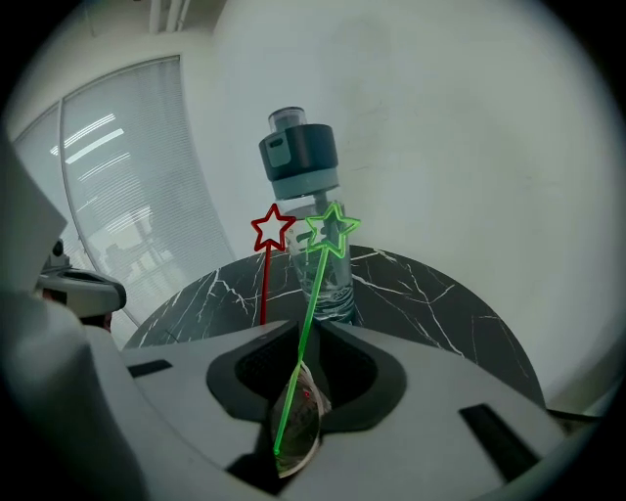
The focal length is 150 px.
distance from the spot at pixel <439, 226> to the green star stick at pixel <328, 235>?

329 mm

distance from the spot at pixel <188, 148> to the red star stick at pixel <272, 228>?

927 mm

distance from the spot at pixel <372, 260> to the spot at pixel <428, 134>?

315 mm

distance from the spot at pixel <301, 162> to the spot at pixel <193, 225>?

1212 mm

